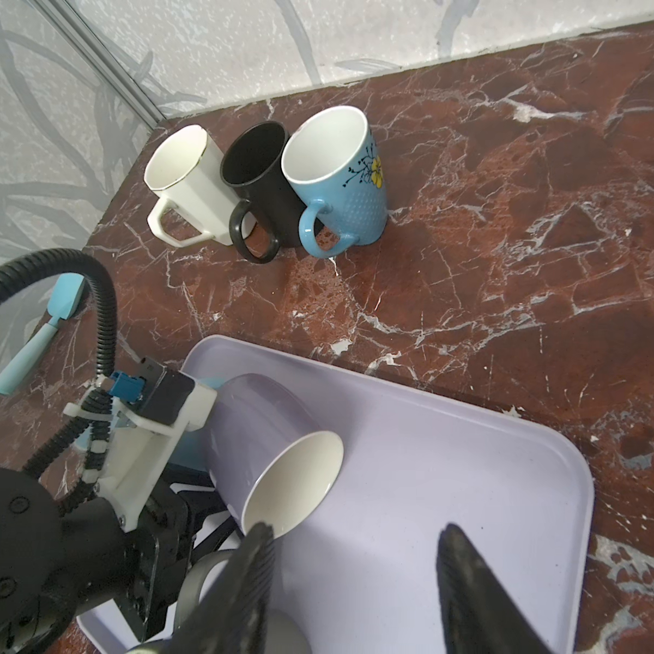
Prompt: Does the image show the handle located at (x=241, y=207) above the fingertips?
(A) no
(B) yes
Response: (B) yes

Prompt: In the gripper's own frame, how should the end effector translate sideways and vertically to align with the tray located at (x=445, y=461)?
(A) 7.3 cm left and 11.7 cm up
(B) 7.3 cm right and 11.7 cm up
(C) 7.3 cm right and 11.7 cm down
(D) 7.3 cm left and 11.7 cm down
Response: (C) 7.3 cm right and 11.7 cm down

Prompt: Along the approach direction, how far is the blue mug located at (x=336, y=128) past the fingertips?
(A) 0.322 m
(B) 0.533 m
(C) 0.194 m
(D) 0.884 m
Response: (A) 0.322 m

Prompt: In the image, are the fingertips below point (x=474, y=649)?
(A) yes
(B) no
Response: (B) no

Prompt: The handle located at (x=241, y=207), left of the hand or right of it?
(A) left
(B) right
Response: (A) left

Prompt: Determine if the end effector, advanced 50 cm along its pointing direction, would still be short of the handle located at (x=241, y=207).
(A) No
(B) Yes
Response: (A) No

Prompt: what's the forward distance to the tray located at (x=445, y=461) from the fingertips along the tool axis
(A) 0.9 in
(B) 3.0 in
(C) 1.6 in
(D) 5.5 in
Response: (D) 5.5 in

